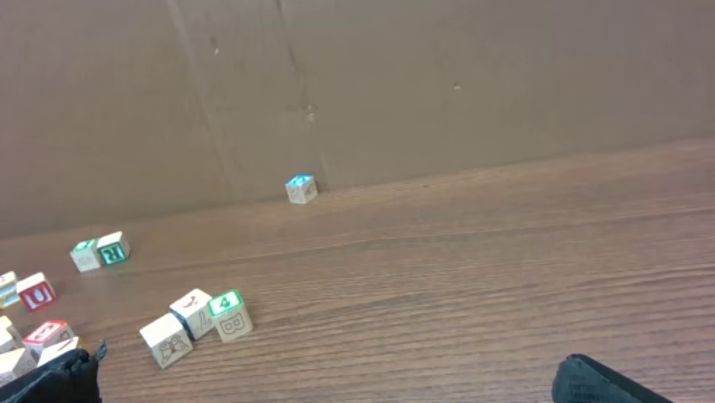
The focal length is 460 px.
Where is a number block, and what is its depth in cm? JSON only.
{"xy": [227, 311], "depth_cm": 39.5}
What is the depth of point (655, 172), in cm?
48.8
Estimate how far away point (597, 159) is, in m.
0.546
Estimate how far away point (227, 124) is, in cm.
64.0
